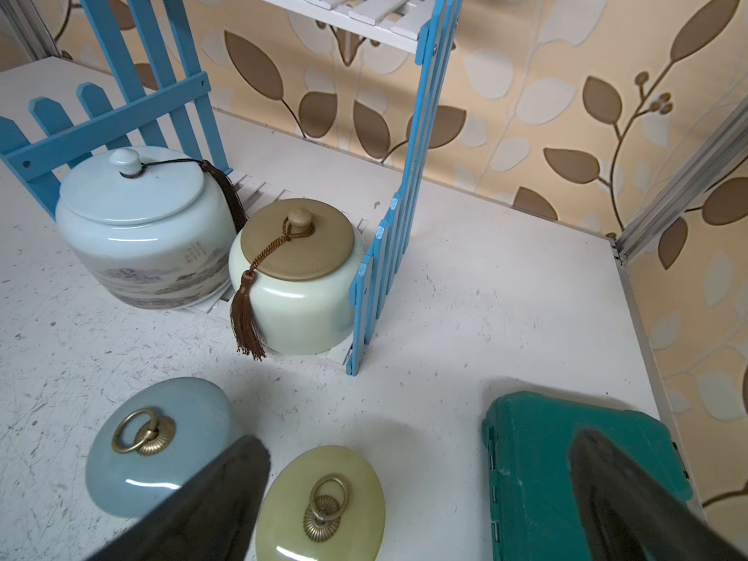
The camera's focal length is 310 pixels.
(1) Which side of the brown tassel do I put my fingers on to slide it farther from the gripper, left or right, in the camera view?
Solution: right
(2) Which direction, right or left, would the grey-blue canister travel in this view if relocated farther from the gripper on the same side?
Solution: left
(3) If air were blown at the grey-blue canister from the outside inward toward the photo's middle, which way would the grey-blue canister be pushed, left or right?
Solution: right
(4) Hit the brown tassel sideways toward the nearest side edge of the frame. Which way is that, right or left?
Solution: left
